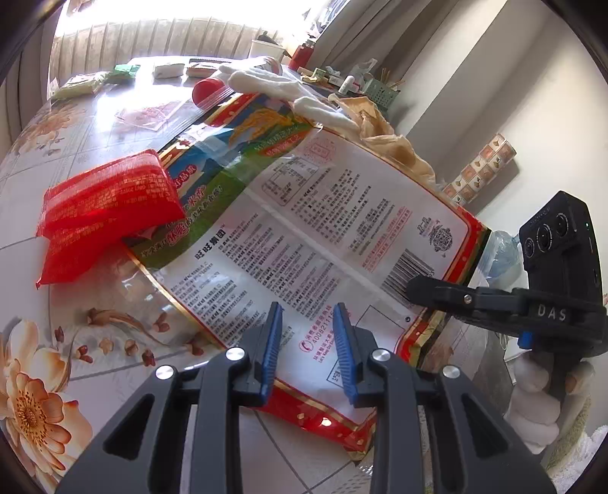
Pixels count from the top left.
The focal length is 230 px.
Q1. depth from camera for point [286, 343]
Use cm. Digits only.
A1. 11.3

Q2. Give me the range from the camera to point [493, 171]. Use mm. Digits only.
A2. 1005

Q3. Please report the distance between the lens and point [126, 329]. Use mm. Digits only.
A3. 88

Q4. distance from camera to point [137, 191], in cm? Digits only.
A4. 10.0

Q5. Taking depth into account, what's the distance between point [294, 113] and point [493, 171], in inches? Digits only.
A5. 58.9

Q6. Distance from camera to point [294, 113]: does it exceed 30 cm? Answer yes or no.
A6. no

